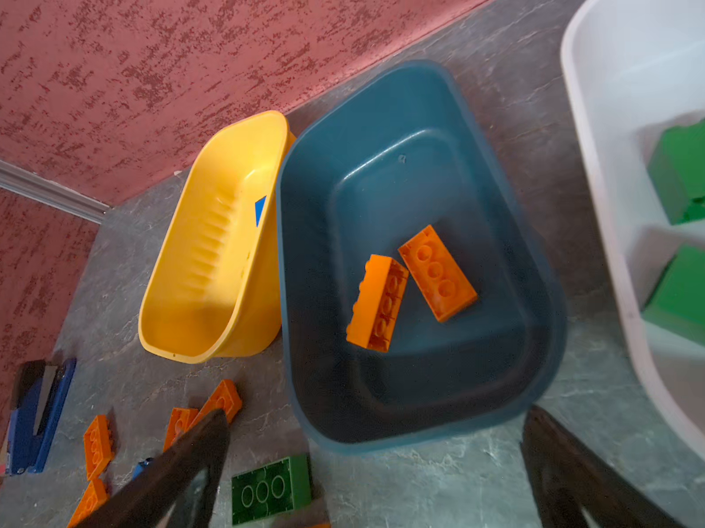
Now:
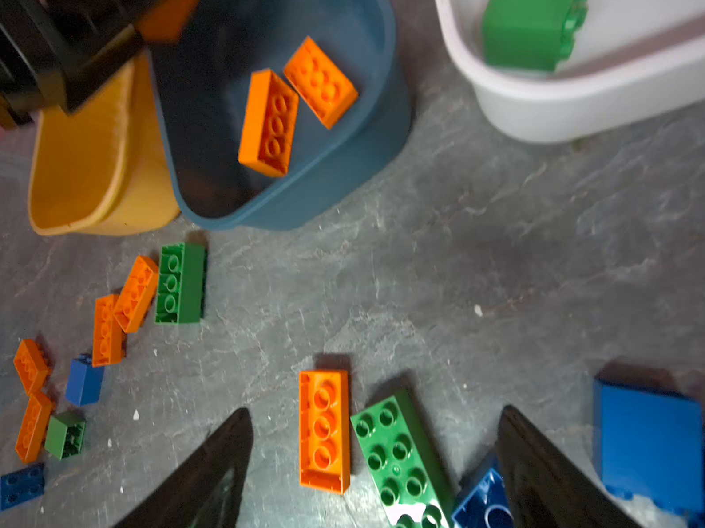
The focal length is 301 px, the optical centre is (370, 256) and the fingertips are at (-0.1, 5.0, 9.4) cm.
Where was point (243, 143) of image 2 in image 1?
[353, 325]
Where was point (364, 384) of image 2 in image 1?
out of view
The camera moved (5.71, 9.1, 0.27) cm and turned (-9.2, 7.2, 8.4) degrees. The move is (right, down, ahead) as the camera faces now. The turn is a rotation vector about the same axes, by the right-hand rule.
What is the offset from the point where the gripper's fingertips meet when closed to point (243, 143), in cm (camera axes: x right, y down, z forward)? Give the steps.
Same point in image 1: (353, 325)
Lens distortion: small, but non-square pixels can throw off triangulation
Estimated depth ≈ 21.7 cm
Right of the camera ≈ -9.2 cm
Down from the camera ≈ -7.7 cm
Offset = (right, down, depth) − fingertips = (-9.2, -7.7, 21.7) − (-0.1, 5.0, 9.4) = (-9.1, -12.7, 12.3) cm
Between the fingers? no
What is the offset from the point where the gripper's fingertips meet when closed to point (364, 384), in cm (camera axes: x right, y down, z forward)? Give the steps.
Same point in image 1: out of view, so can't triangulate
Estimated depth ≈ 19.3 cm
Right of the camera ≈ -0.4 cm
Down from the camera ≈ 7.7 cm
Offset = (right, down, depth) − fingertips = (-0.4, 7.7, 19.3) − (-0.1, 5.0, 9.4) = (-0.3, 2.7, 9.9) cm
Between the fingers? no
